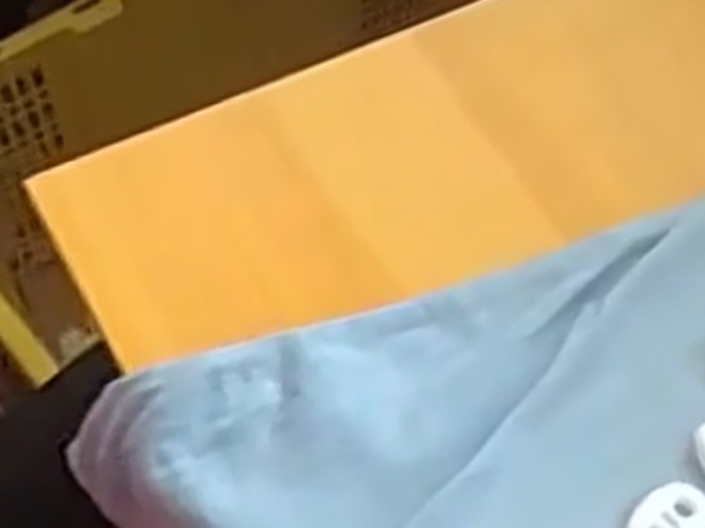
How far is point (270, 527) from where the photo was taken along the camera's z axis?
30.7 centimetres

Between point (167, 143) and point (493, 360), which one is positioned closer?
point (493, 360)

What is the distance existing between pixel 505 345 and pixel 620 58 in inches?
4.46

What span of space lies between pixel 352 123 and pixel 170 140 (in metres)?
0.052

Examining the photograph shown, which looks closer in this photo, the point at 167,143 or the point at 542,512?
the point at 542,512

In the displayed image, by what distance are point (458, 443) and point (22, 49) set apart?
536 millimetres

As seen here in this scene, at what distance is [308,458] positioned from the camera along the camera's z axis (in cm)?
31.9

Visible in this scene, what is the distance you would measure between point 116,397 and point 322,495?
5.6cm

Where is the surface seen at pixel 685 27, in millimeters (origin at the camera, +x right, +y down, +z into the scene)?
(102, -72, 401)

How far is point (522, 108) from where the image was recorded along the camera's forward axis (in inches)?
15.62

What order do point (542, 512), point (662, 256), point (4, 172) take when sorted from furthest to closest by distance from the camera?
1. point (4, 172)
2. point (662, 256)
3. point (542, 512)

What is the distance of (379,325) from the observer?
1.104 feet

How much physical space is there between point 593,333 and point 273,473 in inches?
3.48

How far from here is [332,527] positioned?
0.307 meters

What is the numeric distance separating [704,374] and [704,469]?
28 millimetres

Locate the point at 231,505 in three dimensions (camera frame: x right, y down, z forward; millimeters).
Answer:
(-28, 56, 310)

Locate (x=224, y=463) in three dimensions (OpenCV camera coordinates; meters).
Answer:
(-0.031, 0.048, 0.319)

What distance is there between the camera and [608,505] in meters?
0.311

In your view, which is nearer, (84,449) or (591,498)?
(591,498)

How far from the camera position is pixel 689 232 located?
0.353 m

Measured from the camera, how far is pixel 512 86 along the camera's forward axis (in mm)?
395

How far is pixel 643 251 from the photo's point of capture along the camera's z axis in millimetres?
349

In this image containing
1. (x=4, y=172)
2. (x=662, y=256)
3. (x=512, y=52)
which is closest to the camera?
(x=662, y=256)
